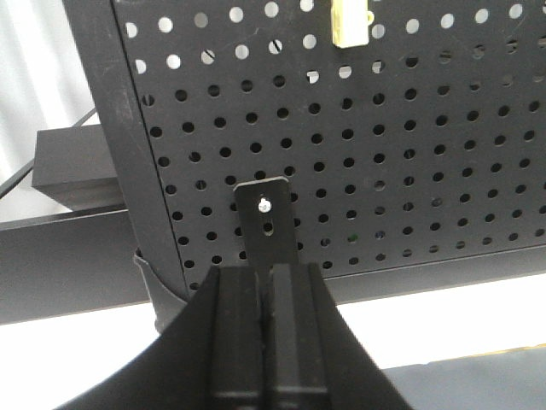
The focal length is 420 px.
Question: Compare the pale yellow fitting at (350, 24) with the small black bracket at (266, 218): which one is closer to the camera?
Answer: The pale yellow fitting.

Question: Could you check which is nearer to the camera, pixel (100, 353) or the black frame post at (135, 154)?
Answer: The black frame post at (135, 154).

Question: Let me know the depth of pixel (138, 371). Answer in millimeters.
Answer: Approx. 69 millimetres.

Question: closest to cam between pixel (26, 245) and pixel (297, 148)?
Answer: Pixel (297, 148).

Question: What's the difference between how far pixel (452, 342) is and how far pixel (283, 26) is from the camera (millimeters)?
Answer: Approx. 57 millimetres.

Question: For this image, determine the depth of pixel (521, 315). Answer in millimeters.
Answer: Approx. 250 millimetres.

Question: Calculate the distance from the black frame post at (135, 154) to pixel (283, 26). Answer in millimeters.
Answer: Approx. 95 millimetres.

